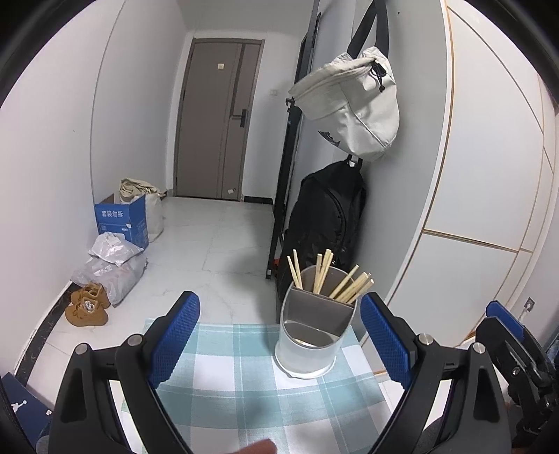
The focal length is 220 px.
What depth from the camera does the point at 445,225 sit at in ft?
1.135

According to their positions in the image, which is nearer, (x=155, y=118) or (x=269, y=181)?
(x=155, y=118)

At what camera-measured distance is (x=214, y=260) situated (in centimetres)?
133.2

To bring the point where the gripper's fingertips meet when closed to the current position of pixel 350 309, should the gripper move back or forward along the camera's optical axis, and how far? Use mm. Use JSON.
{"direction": "forward", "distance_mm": 168}

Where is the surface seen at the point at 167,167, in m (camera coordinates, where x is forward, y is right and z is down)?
(2.117, -1.269, -0.814)

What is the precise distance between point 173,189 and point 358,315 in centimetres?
240.9

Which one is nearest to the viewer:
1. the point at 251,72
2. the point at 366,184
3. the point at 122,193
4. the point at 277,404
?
the point at 277,404

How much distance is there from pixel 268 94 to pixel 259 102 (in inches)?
5.73

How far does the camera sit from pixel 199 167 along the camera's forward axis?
2.235 m

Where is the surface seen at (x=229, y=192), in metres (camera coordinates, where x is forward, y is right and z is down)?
(2.419, -0.583, -0.544)

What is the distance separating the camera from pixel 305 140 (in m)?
1.131

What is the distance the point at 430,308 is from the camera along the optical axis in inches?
18.10

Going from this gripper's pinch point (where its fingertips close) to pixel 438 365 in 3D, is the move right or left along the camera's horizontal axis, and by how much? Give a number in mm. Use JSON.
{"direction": "right", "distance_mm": 56}

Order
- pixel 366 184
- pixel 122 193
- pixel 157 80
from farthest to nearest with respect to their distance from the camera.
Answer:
pixel 157 80, pixel 122 193, pixel 366 184

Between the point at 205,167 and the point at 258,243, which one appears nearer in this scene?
the point at 258,243

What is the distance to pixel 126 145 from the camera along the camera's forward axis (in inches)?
46.76

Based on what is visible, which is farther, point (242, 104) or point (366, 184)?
point (242, 104)

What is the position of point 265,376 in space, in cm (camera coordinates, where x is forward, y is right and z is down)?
(31.8, -2.4, 23.8)

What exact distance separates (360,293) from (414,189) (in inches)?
8.83

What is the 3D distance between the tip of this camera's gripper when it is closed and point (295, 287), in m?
0.212

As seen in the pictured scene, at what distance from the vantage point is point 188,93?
1.820 m

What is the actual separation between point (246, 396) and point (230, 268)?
1.027 m

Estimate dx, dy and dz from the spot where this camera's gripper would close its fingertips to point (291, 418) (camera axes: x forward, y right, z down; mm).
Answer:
(116, 19, 243)

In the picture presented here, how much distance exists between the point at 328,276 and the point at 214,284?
911 mm

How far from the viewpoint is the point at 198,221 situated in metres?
1.814

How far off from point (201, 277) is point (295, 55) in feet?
7.941

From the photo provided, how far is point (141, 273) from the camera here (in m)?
1.015
